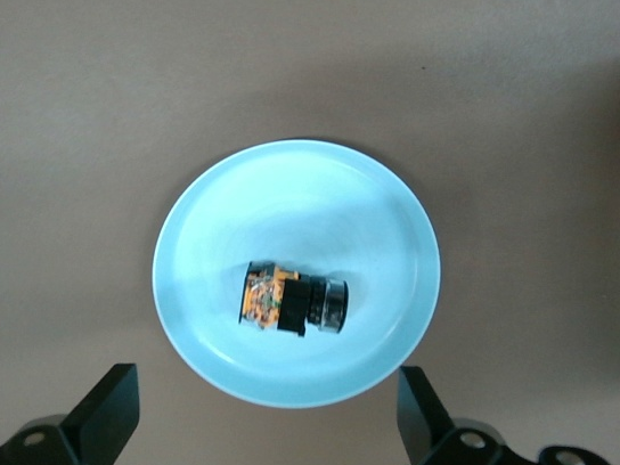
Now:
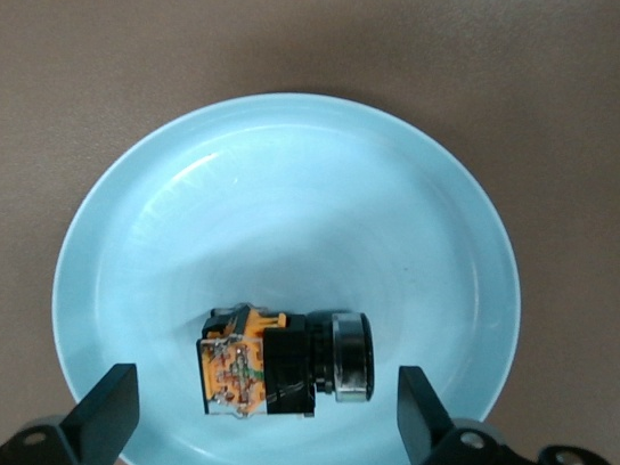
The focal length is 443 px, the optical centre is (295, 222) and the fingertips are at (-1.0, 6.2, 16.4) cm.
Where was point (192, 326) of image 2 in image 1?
[235, 269]
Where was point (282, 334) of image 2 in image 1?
[296, 283]
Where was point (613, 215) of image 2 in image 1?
[504, 252]
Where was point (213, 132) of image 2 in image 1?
[267, 157]
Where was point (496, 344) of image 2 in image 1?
[421, 313]
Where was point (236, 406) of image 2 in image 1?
[258, 321]
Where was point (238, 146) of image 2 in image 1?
[283, 165]
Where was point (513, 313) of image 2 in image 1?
[433, 299]
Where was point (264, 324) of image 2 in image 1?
[285, 275]
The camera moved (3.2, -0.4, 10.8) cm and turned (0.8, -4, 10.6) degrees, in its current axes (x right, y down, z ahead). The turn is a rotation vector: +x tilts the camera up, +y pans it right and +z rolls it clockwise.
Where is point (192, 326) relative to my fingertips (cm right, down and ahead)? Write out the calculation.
Match in image 1: (235, 269)
Lens distortion: small
Corrected for the turn = (235, 269) rotated by (-0.8, 4, -10.6) degrees = (276, 282)
Shift in x = 276 − 192 = 84 px
Pixels from centre = 276 − 295 = -19 px
Depth = (focal length × move right − pixels from centre × move ahead) / shift = (443 × 3.2 − (-19) × 10.8) / 84 = (1417.6 − (-205.2)) / 84 = 1622.8 / 84 = 19.3 cm
Right of the camera = (x − centre x) × depth / focal length = (192 − 295) × 19.3 / 443 = -4.5 cm
Down from the camera = (y − centre y) × depth / focal length = (326 − 222) × 19.3 / 443 = 4.5 cm
Offset = (right, down, depth) − fingertips = (-4.5, 4.5, 19.3) − (-1.0, 6.2, 16.4) = (-3.5, -1.7, 2.9) cm
Between the fingers? no
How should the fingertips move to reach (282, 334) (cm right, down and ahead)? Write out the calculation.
Match in image 1: (296, 283)
Lens distortion: small
Corrected for the turn = (296, 283) rotated by (-0.8, 4, -10.6) degrees = (339, 285)
Shift in x = 339 − 282 = 57 px
Pixels from centre = 339 − 295 = 44 px
Depth = (focal length × move right − pixels from centre × move ahead) / shift = (443 × 3.2 − 44 × 10.8) / 57 = (1417.6 − 475.2) / 57 = 942.4 / 57 = 16.5 cm
Right of the camera = (x − centre x) × depth / focal length = (282 − 295) × 16.5 / 443 = -0.5 cm
Down from the camera = (y − centre y) × depth / focal length = (334 − 222) × 16.5 / 443 = 4.2 cm
Offset = (right, down, depth) − fingertips = (-0.5, 4.2, 16.5) − (-1.0, 6.2, 16.4) = (0.5, -2.0, 0.1) cm
Between the fingers? no
